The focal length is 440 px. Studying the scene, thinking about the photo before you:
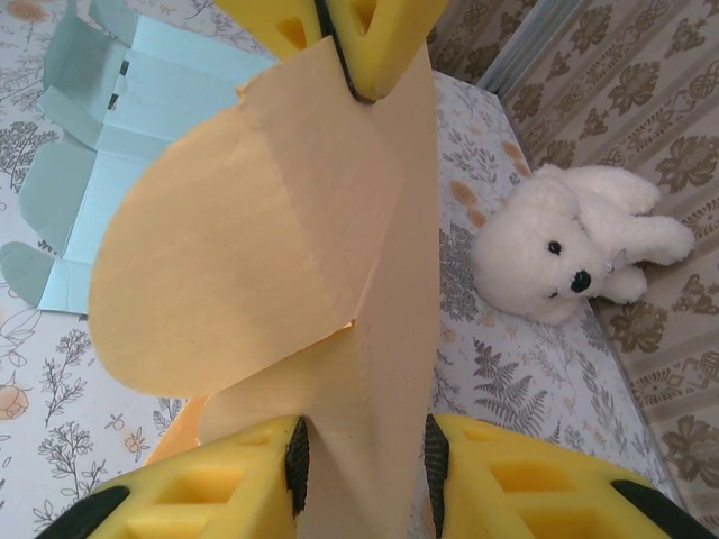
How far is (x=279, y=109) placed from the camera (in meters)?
0.06

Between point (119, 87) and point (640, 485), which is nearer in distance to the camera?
point (640, 485)

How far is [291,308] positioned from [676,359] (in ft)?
1.80

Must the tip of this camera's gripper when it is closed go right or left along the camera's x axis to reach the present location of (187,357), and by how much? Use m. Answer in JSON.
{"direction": "left", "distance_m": 0.033}

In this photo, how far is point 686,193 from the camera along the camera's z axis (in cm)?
49.2

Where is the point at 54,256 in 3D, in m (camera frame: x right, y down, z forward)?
(-0.210, -0.009, 0.295)

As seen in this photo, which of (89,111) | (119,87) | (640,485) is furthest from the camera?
(119,87)

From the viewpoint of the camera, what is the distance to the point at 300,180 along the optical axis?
0.07 meters

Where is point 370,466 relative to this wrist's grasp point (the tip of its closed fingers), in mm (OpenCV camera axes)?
(0, 8, 3)

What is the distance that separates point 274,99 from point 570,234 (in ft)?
1.33

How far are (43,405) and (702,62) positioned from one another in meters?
0.70

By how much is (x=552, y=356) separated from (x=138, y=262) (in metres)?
0.46

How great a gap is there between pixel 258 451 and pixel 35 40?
0.48 metres

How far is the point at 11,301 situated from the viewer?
0.27 m

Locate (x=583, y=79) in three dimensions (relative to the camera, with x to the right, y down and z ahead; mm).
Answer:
(329, -283, 647)

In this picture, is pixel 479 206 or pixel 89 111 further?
pixel 479 206

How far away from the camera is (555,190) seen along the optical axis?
0.43 metres

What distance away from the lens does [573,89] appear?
0.66 metres

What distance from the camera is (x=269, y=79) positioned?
6.0 centimetres

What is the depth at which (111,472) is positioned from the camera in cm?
24.6

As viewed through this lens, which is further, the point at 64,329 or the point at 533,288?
the point at 533,288

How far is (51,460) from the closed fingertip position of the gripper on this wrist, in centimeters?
23.5

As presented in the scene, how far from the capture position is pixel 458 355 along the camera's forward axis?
404 millimetres

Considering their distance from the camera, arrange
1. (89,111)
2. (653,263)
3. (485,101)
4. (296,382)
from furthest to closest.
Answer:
(485,101) > (653,263) > (89,111) > (296,382)

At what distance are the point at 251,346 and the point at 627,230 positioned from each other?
1.540ft

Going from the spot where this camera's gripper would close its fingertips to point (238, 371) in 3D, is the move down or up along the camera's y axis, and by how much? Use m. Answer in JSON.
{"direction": "up", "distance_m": 0.017}

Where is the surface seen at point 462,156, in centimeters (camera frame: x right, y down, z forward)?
(13.6, -15.4, 59.9)
